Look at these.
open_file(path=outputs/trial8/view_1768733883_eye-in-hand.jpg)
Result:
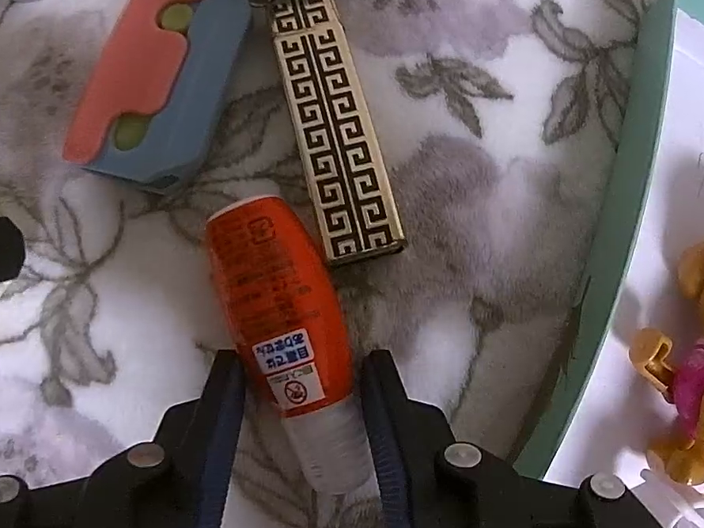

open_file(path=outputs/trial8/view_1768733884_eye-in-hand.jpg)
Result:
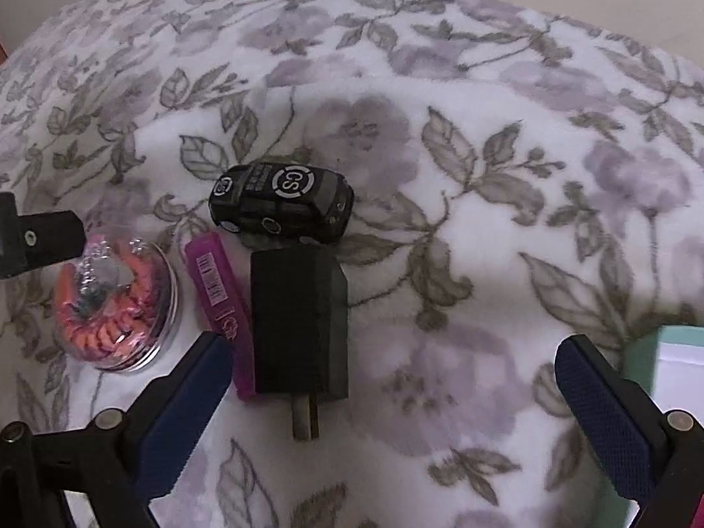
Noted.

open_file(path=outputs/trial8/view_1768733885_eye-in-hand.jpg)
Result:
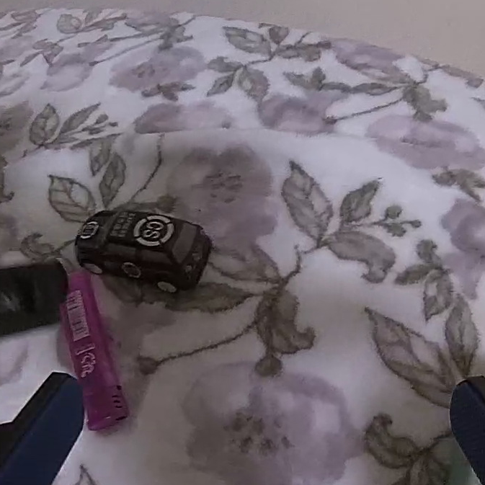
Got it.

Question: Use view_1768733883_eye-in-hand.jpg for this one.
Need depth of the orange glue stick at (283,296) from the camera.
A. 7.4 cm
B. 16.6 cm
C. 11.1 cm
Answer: C. 11.1 cm

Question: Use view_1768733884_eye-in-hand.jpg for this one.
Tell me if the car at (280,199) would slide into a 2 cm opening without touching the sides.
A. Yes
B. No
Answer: B. No

